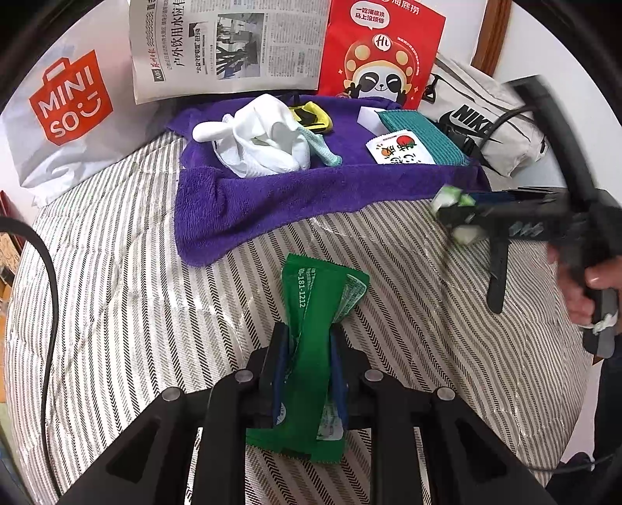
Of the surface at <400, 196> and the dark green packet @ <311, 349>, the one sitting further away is the surface at <400, 196>.
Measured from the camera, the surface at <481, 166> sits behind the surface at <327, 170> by 86 mm.
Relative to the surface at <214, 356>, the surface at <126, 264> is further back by 22 mm.
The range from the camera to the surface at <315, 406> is 92 mm.
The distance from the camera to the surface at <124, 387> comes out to 93 mm.
